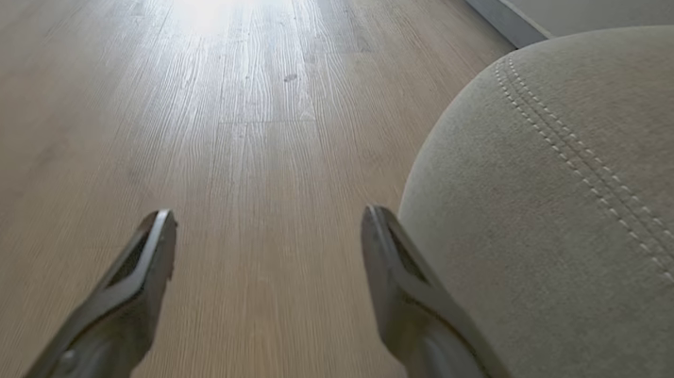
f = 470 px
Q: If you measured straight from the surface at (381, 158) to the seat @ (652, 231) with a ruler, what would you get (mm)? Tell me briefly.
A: Measured point to point, the surface at (381, 158) and the seat @ (652, 231) are 584 millimeters apart.
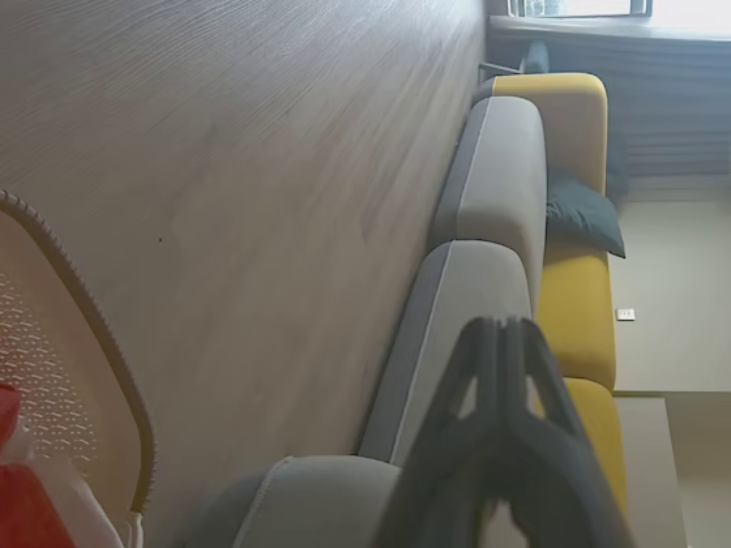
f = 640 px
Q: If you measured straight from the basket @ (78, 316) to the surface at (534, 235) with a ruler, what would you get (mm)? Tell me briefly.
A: Measured point to point, the basket @ (78, 316) and the surface at (534, 235) are 1770 millimeters apart.
